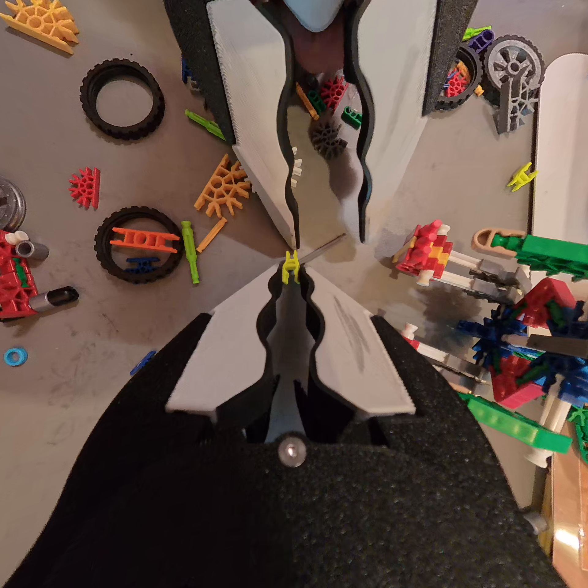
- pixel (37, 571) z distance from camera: 1.6 in
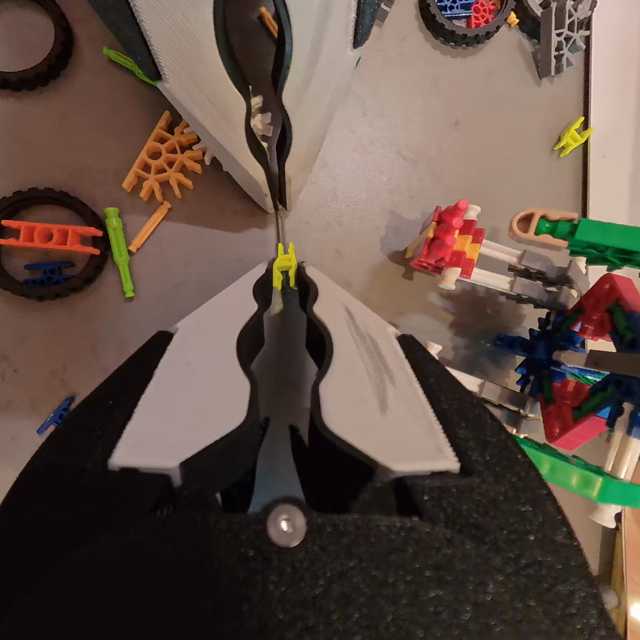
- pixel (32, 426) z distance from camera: 5.1 in
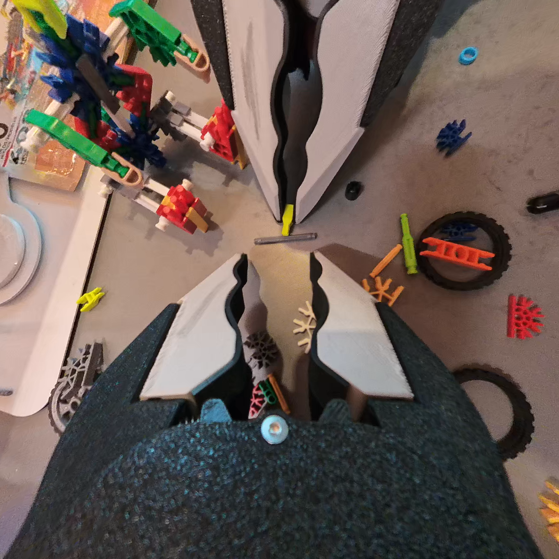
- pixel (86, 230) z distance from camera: 7.1 in
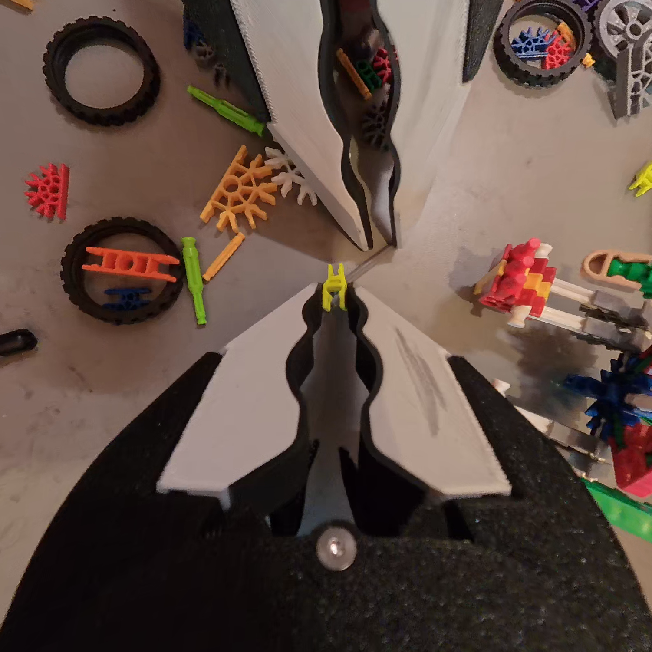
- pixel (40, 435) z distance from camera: 5.8 in
